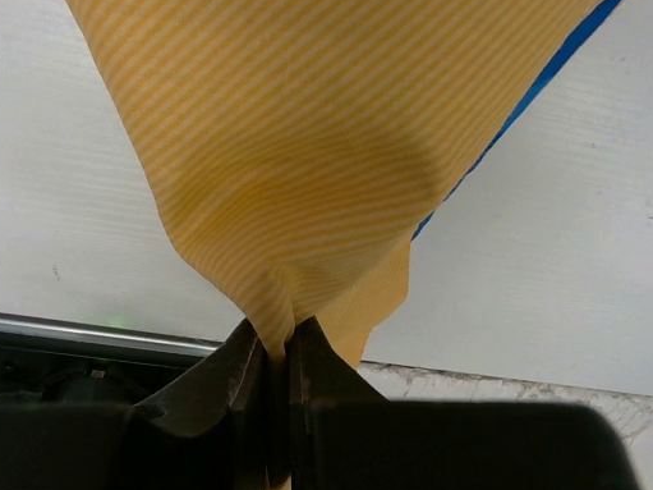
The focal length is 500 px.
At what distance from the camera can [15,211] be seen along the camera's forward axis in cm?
21.2

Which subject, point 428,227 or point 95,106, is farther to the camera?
point 428,227

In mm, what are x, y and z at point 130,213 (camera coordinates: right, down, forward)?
(-86, -14, 216)

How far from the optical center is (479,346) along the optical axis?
0.28 m

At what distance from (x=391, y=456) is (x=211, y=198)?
0.377 ft

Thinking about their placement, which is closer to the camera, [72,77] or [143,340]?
[72,77]

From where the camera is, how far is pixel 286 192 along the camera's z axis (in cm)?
13.4

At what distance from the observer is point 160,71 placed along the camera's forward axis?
122mm

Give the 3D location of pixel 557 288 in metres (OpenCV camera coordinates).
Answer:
(0.117, 0.022, 0.257)

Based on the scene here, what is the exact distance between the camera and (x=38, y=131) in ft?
0.63

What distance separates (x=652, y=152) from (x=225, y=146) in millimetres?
181

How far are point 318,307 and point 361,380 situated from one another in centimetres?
5.2

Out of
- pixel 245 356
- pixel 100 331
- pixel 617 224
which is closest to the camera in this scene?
pixel 245 356

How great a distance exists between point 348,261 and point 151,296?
14.8 cm

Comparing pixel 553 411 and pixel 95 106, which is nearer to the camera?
pixel 553 411

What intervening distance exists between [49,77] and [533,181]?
19.7 centimetres

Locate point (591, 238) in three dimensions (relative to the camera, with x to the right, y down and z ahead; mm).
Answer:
(124, -3, 239)

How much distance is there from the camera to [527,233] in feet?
0.77

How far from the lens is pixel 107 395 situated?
25.7 centimetres

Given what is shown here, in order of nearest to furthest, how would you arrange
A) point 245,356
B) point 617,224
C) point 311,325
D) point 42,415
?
point 42,415
point 245,356
point 311,325
point 617,224

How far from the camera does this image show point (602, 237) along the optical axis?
23.9cm

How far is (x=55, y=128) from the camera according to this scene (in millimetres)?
191
